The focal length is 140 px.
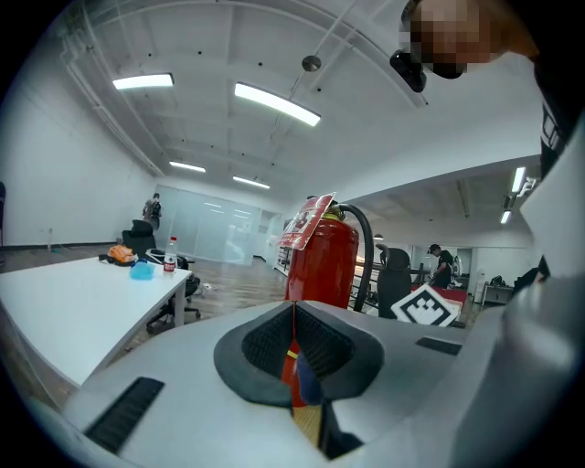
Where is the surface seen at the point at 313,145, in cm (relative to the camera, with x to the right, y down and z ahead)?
(51.1, -230.3, 323.4)

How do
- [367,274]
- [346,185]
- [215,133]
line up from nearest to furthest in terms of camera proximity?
[367,274] < [346,185] < [215,133]

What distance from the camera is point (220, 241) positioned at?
15.635 feet

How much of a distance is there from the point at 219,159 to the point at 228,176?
0.797m

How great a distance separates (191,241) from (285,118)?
15.900 feet

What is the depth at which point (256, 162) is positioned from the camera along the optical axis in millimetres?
4424

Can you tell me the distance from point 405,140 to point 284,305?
2.749 m

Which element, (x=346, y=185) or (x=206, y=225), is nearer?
(x=346, y=185)

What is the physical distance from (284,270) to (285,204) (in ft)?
8.725

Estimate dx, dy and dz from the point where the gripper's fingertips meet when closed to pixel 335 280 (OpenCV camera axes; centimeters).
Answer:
(6.2, 2.5, 11.1)

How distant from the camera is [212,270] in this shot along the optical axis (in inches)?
137.74

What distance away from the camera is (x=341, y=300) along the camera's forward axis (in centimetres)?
22.3

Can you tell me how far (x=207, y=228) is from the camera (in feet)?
15.090

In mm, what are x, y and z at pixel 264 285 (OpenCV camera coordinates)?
(-714, 1285, 3263)

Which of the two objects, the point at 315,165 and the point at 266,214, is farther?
the point at 266,214

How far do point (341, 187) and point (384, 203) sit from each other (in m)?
2.132

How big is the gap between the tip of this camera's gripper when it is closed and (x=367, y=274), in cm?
13.9

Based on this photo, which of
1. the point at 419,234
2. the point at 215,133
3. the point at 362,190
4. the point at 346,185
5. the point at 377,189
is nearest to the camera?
the point at 377,189

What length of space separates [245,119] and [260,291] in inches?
158.43

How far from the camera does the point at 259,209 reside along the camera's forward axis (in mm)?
5370

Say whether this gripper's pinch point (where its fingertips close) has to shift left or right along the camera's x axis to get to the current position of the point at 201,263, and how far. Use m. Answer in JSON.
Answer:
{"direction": "left", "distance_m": 2.888}

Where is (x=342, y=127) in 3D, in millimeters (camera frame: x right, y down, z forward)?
(1035, -2261, 2419)

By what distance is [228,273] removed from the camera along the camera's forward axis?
3.558 metres

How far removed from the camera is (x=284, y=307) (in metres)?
0.096

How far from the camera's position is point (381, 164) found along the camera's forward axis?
1979 mm

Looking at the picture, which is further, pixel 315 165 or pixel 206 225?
pixel 206 225

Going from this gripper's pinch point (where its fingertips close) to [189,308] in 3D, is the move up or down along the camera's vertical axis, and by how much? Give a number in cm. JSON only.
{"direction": "down", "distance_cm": 83.9}
